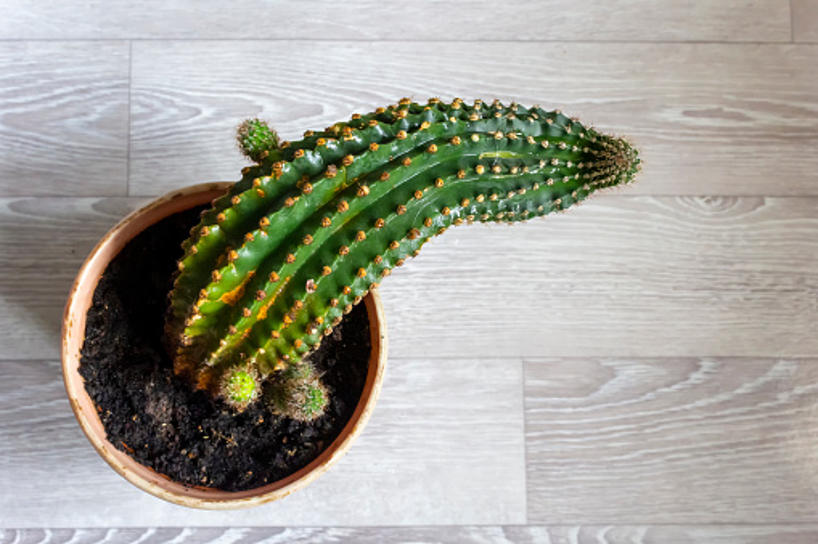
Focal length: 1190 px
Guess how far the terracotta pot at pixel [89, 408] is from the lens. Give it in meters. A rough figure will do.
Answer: 0.61
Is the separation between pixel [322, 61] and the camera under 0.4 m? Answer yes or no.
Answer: No
